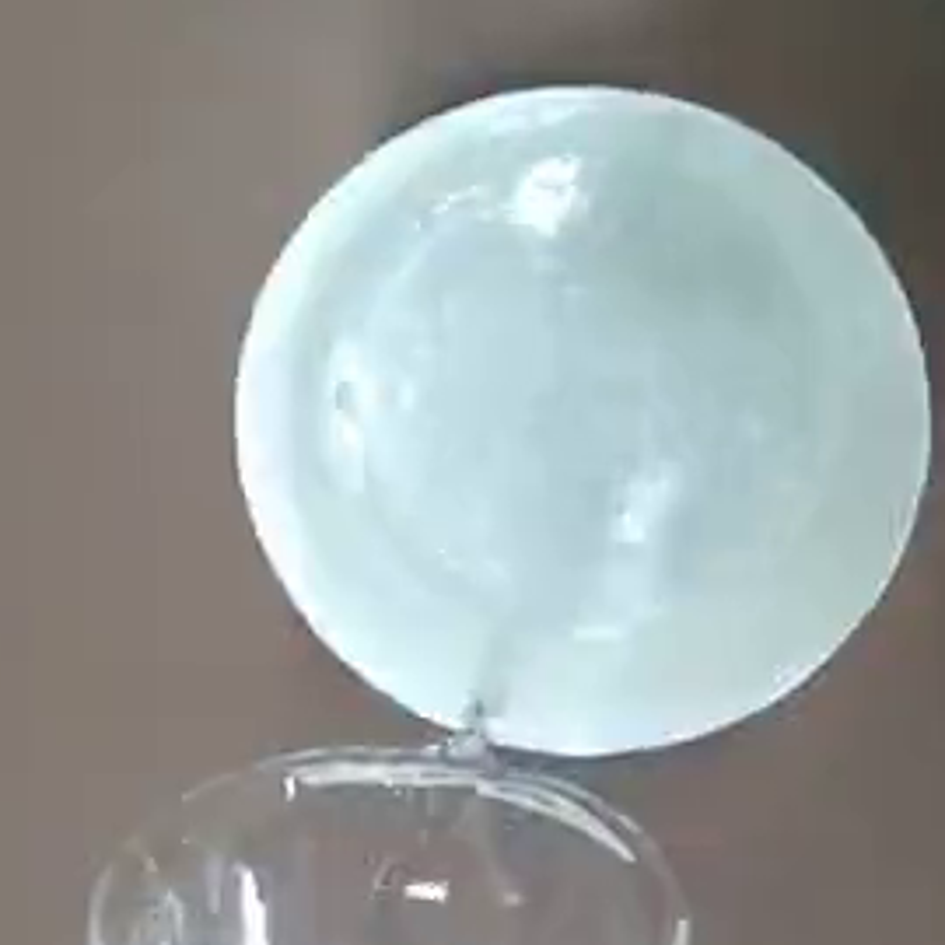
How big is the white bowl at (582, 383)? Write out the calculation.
True size ≈ 11.7 cm
Edges: (239, 421), (925, 421)
Apparent size = 925 − 239 = 686 px
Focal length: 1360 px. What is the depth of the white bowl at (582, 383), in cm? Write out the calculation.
Distance from the camera = focal length × true size / apparent size = 1360 × 11.7 / 686 = 23.2 cm
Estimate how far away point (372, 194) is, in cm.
21.7
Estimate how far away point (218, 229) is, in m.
0.266
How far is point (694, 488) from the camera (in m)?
0.258
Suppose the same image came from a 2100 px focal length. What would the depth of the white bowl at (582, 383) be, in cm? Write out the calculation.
Distance from the camera = focal length × true size / apparent size = 2100 × 11.7 / 686 = 35.8 cm
